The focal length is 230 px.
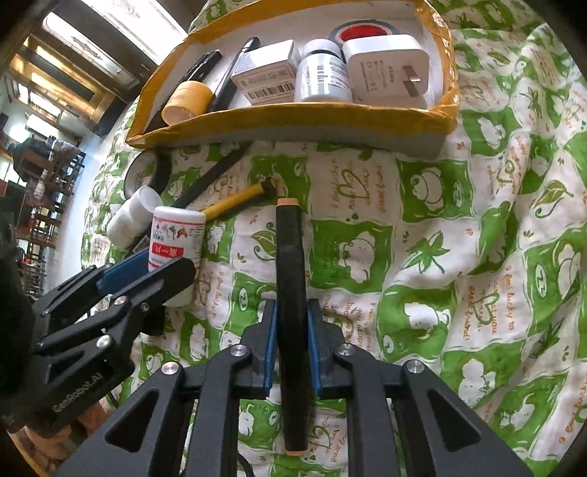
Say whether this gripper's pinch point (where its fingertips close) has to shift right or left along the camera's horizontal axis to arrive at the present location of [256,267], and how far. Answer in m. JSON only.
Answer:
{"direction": "left", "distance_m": 0.021}

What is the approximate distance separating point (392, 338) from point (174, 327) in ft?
0.480

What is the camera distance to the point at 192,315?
138mm

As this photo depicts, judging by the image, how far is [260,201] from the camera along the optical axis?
0.437 feet

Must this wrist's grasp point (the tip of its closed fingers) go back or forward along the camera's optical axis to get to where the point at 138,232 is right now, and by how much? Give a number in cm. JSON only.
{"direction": "forward", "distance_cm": 3.0}

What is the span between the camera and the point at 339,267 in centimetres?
11.3

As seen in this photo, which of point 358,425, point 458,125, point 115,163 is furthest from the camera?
point 115,163

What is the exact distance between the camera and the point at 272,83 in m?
0.129

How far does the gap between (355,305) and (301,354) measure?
36 millimetres

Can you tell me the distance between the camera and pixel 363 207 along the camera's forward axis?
0.371ft

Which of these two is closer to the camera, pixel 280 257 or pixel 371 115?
pixel 371 115

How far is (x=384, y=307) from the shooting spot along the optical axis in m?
0.090

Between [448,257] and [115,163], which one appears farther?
[115,163]

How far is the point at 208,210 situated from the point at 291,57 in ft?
0.392

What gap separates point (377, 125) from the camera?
3.47 inches

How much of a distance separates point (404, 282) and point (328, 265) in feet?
0.132

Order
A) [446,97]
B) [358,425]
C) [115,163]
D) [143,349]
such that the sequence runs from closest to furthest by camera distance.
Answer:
[358,425] → [446,97] → [143,349] → [115,163]

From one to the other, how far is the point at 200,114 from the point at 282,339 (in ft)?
0.572

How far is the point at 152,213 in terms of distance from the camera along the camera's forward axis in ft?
0.507

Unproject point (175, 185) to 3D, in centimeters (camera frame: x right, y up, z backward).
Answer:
(-10.2, 5.3, -17.2)

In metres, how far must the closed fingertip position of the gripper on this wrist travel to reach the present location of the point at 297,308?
0.025

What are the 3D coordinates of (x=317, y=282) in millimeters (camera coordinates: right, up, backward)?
(13, -19, -115)

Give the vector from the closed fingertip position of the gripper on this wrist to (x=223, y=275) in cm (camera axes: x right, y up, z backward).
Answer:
(-4.3, 1.9, -0.3)

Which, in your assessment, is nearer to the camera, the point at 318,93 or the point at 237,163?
the point at 318,93

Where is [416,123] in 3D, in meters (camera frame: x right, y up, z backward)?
(0.054, 0.053, -0.076)

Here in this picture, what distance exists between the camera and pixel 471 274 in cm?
7.8

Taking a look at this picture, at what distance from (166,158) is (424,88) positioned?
0.218m
